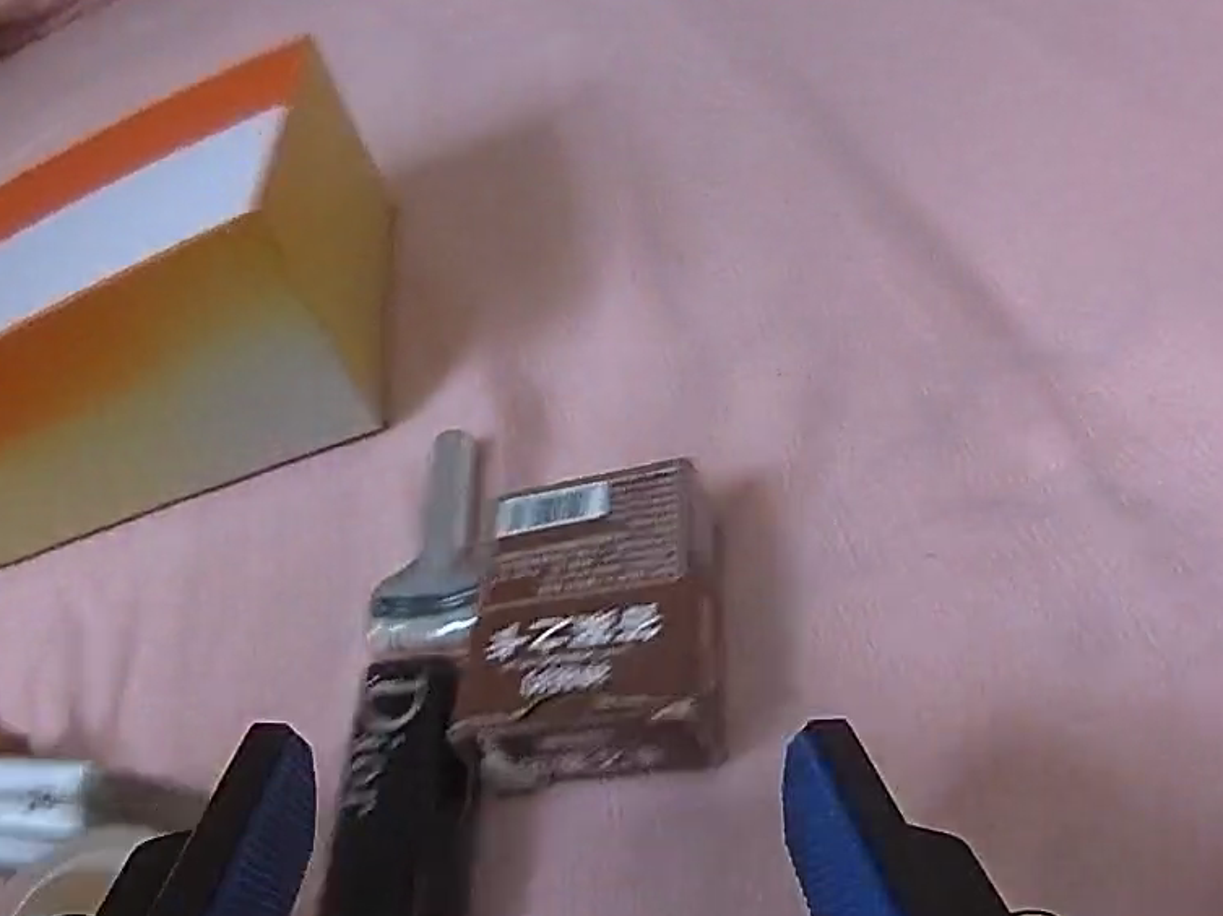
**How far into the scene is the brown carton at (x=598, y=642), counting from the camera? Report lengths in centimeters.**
15.6

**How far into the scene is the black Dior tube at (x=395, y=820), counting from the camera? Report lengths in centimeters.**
14.9

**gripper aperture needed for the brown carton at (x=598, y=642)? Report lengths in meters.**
0.041

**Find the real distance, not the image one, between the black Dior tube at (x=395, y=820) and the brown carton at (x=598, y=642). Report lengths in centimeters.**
4.3

